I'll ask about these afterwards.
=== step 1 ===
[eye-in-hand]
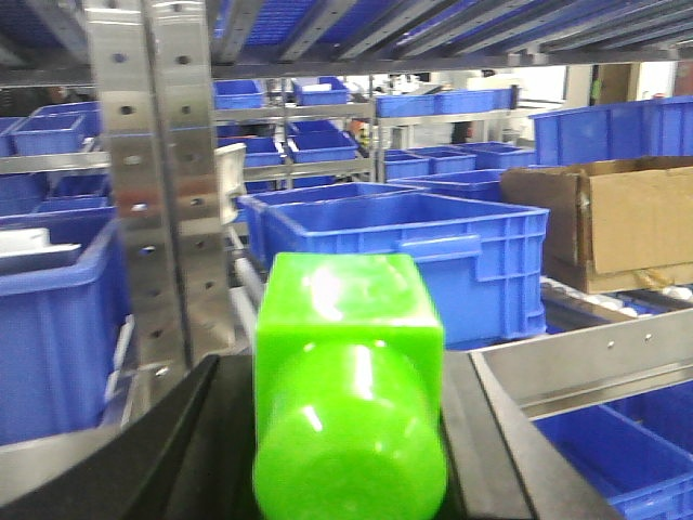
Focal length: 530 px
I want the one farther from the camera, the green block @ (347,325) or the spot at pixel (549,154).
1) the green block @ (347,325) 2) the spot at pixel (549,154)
2
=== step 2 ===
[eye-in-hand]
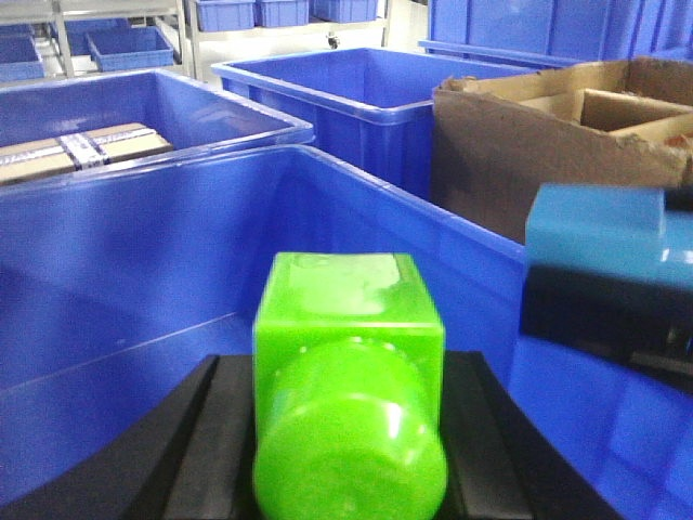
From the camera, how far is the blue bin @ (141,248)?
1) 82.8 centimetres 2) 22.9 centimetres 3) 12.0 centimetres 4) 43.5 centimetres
4
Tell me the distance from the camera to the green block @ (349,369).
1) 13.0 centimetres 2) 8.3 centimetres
2
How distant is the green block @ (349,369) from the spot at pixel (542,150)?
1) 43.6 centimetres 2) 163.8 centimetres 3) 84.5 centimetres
1
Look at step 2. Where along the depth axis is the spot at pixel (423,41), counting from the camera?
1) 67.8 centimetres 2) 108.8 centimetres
2
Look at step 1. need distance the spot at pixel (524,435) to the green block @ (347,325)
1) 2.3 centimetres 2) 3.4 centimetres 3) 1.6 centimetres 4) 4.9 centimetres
2
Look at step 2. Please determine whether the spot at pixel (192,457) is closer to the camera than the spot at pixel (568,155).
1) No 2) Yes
2
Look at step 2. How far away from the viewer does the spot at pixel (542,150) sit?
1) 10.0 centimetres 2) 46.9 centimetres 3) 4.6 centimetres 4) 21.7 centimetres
2
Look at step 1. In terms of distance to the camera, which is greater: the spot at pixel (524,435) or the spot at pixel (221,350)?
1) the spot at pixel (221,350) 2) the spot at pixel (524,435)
1
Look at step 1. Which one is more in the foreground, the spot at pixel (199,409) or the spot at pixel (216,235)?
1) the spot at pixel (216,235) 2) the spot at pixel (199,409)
2
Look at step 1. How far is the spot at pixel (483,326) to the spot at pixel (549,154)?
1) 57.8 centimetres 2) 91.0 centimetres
2
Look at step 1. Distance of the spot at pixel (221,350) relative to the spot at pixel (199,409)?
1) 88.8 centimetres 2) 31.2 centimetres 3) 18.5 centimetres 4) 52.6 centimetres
4
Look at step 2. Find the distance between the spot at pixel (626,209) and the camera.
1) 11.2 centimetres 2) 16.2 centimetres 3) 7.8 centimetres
2
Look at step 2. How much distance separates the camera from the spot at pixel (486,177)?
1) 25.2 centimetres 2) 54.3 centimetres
2
